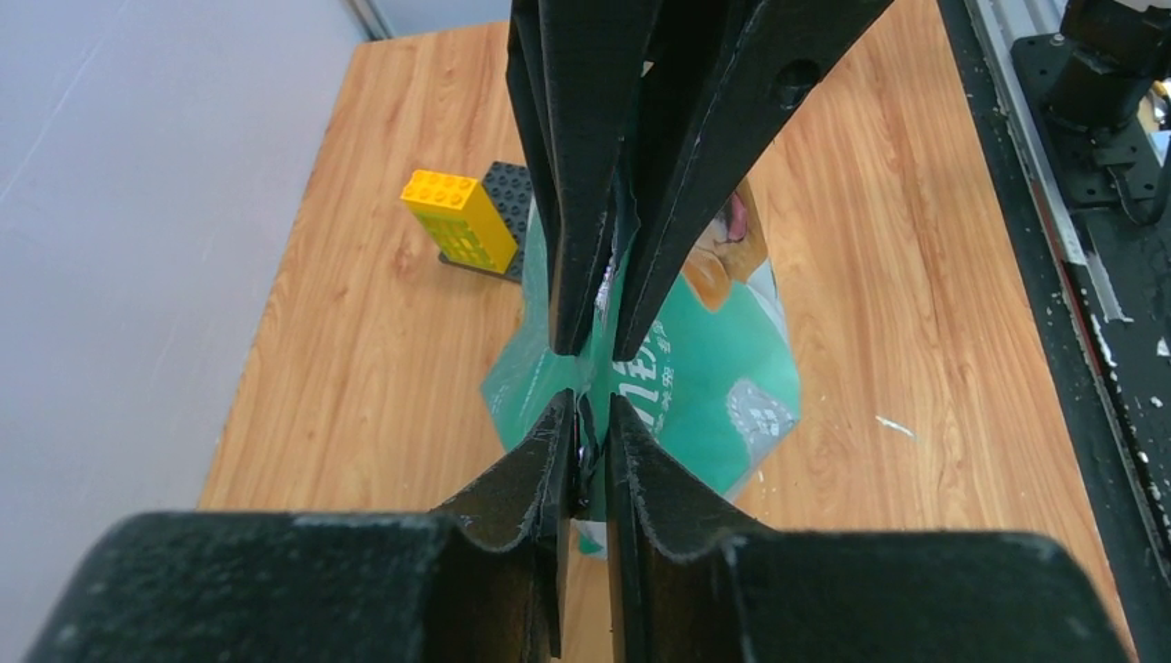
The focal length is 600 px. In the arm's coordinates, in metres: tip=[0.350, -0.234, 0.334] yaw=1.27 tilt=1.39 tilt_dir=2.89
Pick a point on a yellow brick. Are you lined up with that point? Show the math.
Yellow brick: pixel (461, 218)
Spot straight below the gripper: (590, 407)
Offset right in the picture ≈ -0.169 m
Offset up in the picture ≈ 0.262 m
Picture right, in the arm's axes = (cos(yaw), sin(yaw)) = (cos(1.27), sin(1.27)) = (0.296, 0.955)
Picture up, in the arm's axes = (-sin(yaw), cos(yaw)) = (-0.955, 0.296)
Move = offset right * picture right + offset up * picture up = -0.169 * (0.296, 0.955) + 0.262 * (-0.955, 0.296) = (-0.300, -0.084) m
Target = tip + move = (0.350, -0.234) + (-0.300, -0.084) = (0.050, -0.318) m
Distance to move = sqrt((-0.300)^2 + (-0.084)^2) = 0.312 m
Lined up (within 0.02 m)? 0.312 >= 0.02, so no
